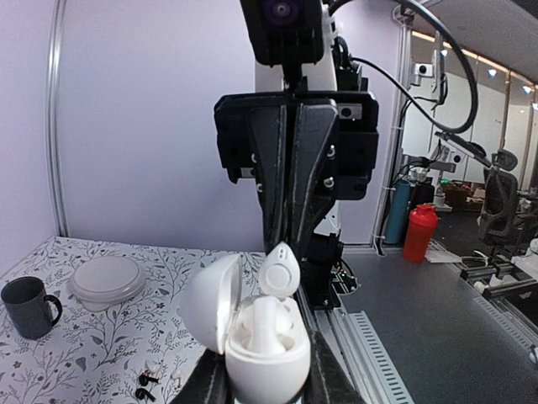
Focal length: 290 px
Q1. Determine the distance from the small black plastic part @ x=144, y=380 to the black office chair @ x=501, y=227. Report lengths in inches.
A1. approx 109.4 inches

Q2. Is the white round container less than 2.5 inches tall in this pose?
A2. Yep.

